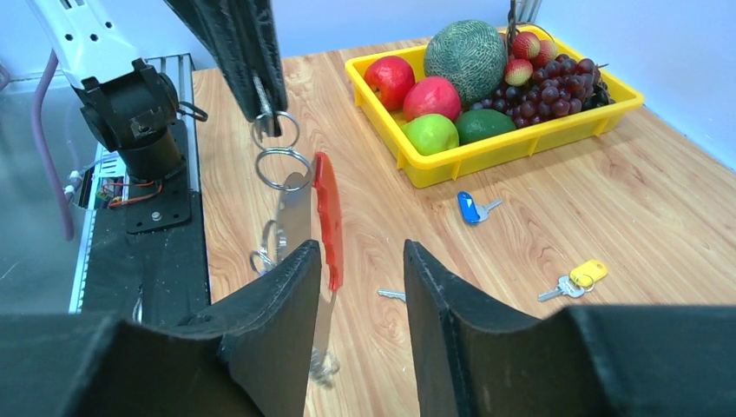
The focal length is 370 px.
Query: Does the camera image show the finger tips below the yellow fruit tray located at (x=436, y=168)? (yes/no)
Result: Yes.
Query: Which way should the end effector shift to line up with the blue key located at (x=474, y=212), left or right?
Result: Should be right.
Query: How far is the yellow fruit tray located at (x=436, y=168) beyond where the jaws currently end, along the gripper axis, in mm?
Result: 247 mm along the approach axis.
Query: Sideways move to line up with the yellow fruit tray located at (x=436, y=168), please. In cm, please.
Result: 9.3 cm right, approximately.
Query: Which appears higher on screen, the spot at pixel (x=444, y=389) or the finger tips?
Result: In the picture, the finger tips appear higher than the spot at pixel (x=444, y=389).
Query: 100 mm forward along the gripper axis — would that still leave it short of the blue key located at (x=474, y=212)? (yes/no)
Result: Yes
